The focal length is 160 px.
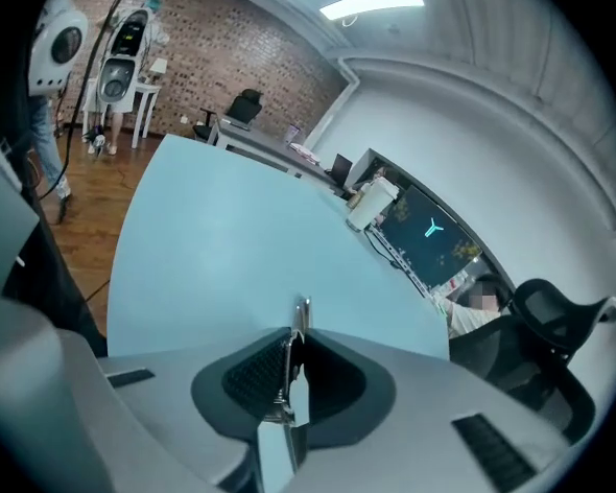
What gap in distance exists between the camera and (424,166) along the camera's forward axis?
159.6 cm

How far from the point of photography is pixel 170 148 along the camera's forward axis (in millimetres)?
263

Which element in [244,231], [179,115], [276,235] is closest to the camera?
[244,231]

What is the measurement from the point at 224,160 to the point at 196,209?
262 mm

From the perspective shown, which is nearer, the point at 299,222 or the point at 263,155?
the point at 299,222

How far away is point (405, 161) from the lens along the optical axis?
1743mm

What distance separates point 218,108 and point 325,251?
2.757m

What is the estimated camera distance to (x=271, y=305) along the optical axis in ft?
0.614

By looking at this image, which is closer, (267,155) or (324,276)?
(324,276)

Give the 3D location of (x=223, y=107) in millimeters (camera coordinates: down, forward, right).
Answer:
(-2064, 1675, -1208)

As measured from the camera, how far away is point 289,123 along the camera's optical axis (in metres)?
2.373

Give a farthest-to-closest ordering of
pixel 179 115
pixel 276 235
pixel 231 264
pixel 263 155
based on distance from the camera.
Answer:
pixel 179 115 → pixel 263 155 → pixel 276 235 → pixel 231 264

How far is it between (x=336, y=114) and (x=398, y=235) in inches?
107.02

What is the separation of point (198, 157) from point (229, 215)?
231mm

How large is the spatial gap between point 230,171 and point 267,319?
0.364m

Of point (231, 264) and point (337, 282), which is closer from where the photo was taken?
point (231, 264)

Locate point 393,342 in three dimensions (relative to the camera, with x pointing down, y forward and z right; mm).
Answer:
(193, 274, 174)

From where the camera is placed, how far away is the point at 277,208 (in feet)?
1.194

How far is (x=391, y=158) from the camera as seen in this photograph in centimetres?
185.8

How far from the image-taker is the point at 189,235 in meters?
0.176

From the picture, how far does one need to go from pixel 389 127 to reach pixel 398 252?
2171 mm

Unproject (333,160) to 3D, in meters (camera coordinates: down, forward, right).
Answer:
(-1.430, 2.424, 0.438)

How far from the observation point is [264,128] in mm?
2274
